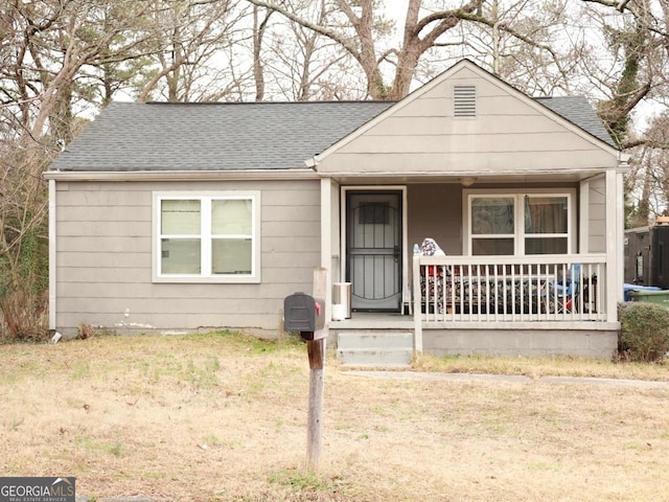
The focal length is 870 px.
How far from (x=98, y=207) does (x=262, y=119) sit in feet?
11.0

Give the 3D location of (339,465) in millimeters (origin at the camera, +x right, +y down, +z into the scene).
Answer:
(32, 1452, 5891)

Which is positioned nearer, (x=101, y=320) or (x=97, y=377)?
(x=97, y=377)

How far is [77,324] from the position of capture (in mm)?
13641

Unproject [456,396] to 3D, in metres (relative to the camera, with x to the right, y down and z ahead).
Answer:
(1.27, 1.52, 9.08)

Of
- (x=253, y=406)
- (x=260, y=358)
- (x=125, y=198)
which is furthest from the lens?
(x=125, y=198)

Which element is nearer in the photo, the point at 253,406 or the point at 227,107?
the point at 253,406

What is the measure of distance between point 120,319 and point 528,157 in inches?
263

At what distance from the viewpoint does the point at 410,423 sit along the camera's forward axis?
7.82 metres

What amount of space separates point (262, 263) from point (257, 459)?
7.47 meters

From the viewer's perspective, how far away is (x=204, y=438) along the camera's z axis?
679 cm

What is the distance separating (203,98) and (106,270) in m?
14.5

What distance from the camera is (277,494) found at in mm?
5289

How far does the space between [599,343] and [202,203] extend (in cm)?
623

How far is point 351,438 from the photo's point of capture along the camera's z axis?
704cm

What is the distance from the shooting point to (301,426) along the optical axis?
24.7ft

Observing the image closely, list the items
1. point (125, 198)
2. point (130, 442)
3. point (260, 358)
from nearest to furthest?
point (130, 442)
point (260, 358)
point (125, 198)

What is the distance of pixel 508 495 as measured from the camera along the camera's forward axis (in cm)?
548

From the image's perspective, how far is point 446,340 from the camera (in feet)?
39.1

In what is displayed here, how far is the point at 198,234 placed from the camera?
535 inches

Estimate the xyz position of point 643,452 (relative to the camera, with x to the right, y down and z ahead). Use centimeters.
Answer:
(238, 155, 671)

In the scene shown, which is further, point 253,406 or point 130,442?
point 253,406

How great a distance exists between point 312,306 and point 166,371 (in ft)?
16.5
